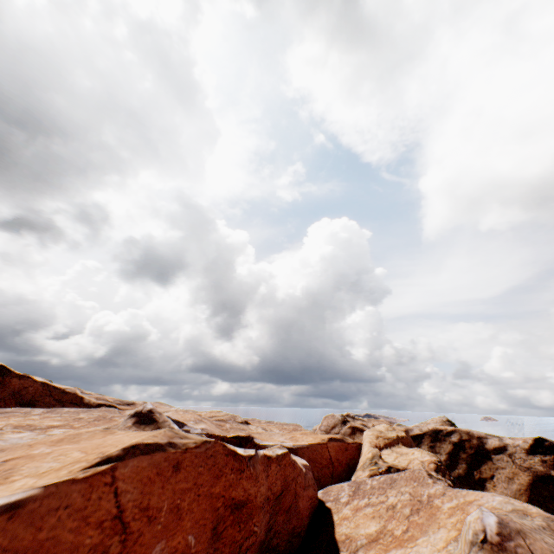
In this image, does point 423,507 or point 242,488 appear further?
point 423,507

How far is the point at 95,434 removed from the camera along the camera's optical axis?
13180 millimetres

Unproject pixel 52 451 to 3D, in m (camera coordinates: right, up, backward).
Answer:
(-8.64, -6.71, -10.65)

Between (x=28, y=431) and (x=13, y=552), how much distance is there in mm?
25951

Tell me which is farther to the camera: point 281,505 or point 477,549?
point 281,505

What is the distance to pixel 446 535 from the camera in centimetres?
1548

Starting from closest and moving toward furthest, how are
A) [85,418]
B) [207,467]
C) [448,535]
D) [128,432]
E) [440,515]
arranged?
[207,467]
[128,432]
[448,535]
[440,515]
[85,418]

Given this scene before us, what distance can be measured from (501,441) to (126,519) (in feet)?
159

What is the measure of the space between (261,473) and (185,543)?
6028 mm

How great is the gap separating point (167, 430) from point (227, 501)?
4482 mm

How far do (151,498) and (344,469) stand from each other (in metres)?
32.2

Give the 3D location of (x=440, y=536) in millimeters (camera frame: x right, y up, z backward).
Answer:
(9213, -14639, -15641)

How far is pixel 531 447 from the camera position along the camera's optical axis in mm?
35625

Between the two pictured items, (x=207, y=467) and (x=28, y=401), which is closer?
(x=207, y=467)

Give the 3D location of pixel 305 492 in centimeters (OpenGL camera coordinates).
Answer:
(213, -1639, -2102)

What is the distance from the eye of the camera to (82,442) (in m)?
12.0

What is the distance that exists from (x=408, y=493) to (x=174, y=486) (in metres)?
17.9

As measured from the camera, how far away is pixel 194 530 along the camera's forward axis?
10.8 m

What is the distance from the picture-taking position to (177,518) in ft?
33.5

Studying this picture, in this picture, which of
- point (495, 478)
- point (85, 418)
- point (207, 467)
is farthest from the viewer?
point (495, 478)

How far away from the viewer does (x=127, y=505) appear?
29.2 ft

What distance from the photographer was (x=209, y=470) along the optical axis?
12016 millimetres

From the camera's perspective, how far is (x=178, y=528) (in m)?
10.2
